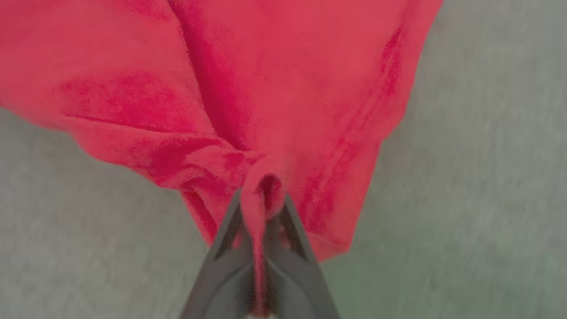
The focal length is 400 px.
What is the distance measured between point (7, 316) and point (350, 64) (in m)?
0.17

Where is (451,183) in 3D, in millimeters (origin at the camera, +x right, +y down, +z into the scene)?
(70, 10, 172)

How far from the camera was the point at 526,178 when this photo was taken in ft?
0.58

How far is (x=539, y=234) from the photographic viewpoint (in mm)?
167

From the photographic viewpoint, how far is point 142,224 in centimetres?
16.0

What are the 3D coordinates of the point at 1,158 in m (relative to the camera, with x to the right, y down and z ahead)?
(-0.126, 0.000, 0.168)

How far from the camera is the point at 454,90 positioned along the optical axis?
191 mm

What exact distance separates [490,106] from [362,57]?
6.5 cm

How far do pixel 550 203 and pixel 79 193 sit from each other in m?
0.20

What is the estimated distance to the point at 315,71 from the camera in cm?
17.0

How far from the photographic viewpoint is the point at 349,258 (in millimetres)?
159

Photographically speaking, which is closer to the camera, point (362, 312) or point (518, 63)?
point (362, 312)

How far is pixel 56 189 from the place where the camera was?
0.538ft

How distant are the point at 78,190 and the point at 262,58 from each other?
0.10 meters

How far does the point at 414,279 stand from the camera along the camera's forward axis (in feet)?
0.52

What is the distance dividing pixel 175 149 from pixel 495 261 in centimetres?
12.9

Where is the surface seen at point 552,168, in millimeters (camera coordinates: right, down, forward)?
(116, 4, 179)

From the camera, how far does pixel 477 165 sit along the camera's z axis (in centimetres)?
17.6

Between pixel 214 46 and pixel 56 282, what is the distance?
11.9cm

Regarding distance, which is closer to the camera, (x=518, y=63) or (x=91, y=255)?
(x=91, y=255)
